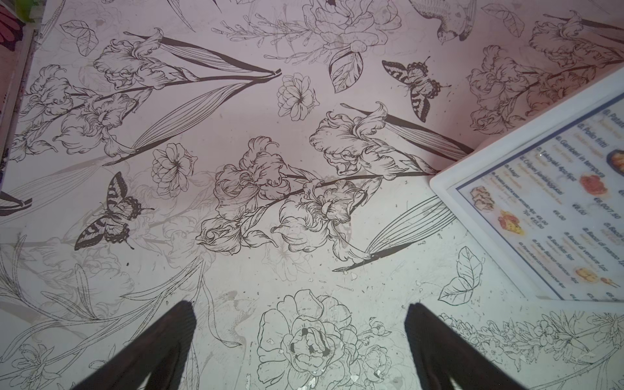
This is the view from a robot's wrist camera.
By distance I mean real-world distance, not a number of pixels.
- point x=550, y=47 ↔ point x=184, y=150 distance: 52.1cm
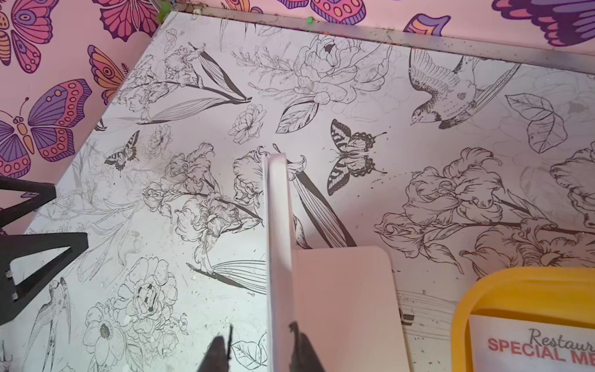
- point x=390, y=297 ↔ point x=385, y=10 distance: 34.3cm
